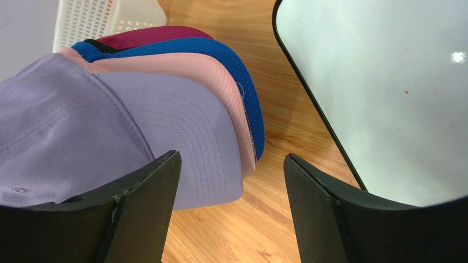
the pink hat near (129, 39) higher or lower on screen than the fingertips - Higher.
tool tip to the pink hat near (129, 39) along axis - 14.8 centimetres.
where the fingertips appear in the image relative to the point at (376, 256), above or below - Above.
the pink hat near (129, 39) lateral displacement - 10.7 centimetres to the left.
